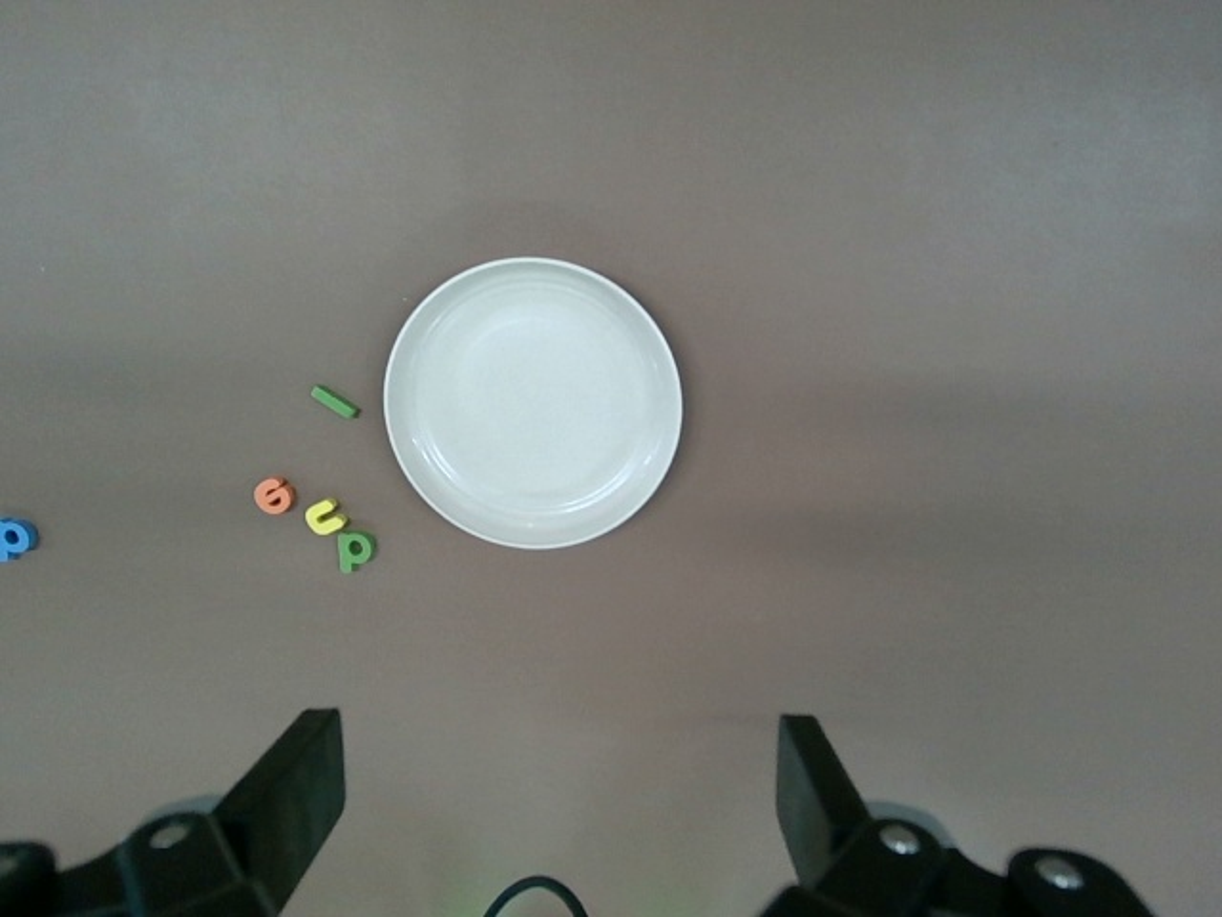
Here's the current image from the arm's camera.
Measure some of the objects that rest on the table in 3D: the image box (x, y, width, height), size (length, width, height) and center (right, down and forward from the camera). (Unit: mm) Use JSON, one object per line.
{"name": "white plate", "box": [384, 258, 298, 290], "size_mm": [194, 192, 22], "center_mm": [-52, -35, 506]}

